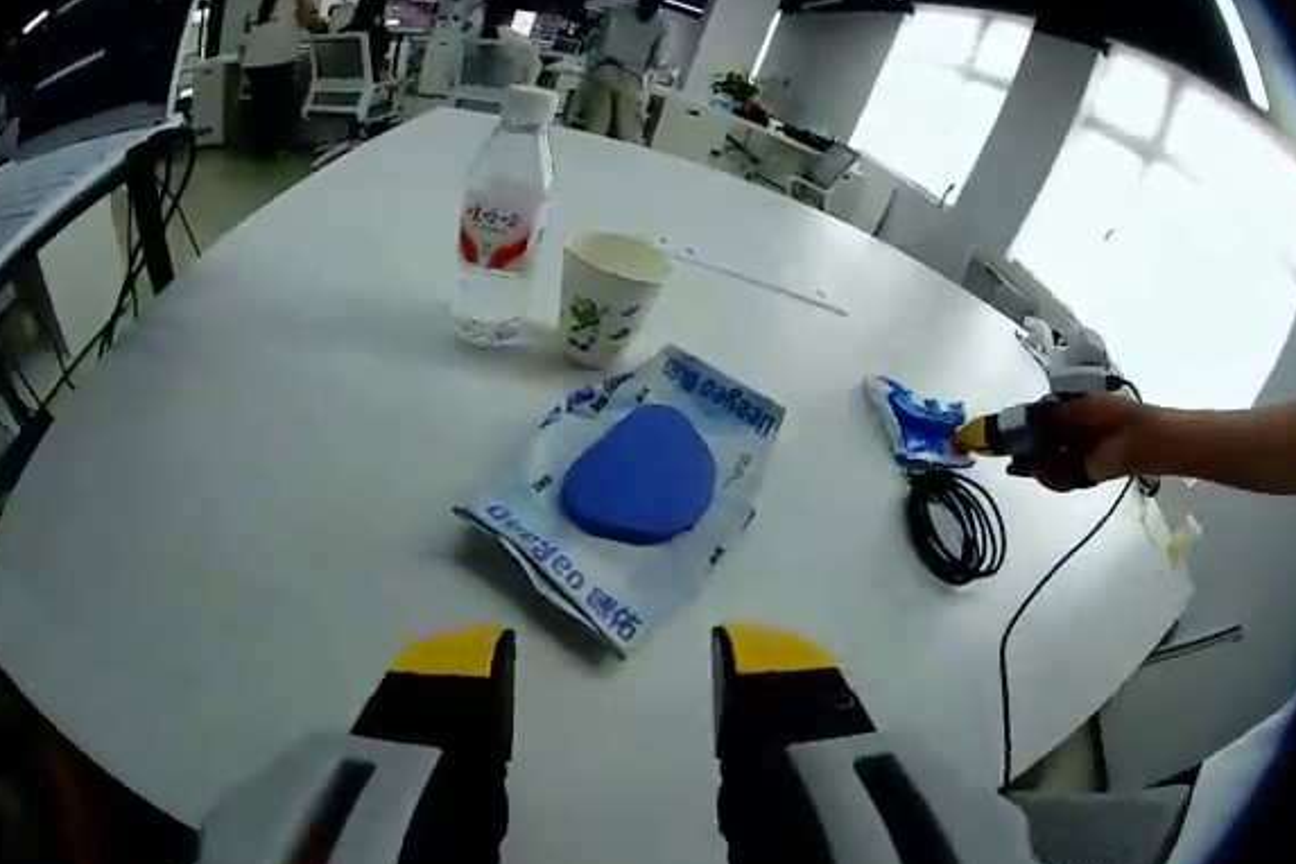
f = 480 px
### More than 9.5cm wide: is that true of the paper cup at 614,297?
no

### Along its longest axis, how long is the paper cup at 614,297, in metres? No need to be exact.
about 0.10m

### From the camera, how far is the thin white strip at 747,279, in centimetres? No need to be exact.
about 55cm

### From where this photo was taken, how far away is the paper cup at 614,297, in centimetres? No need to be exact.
about 29cm

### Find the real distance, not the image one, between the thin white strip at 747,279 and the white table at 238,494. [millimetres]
about 547mm

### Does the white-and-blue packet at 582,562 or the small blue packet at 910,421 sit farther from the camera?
the small blue packet

